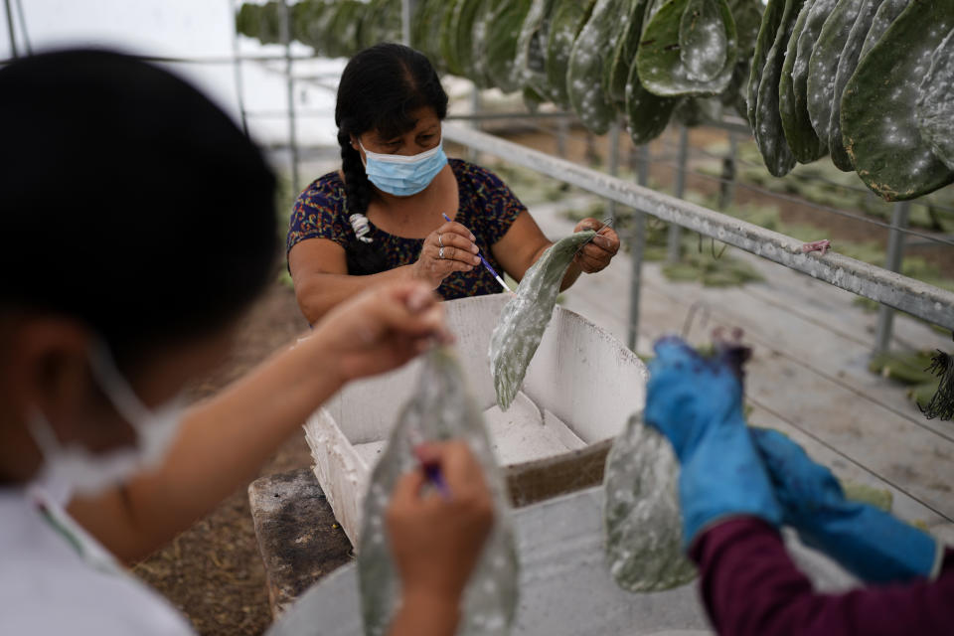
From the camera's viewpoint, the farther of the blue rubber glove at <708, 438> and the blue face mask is the blue face mask.
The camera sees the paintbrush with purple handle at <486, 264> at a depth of 2.29 meters.
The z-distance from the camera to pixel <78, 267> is 1.34 meters.
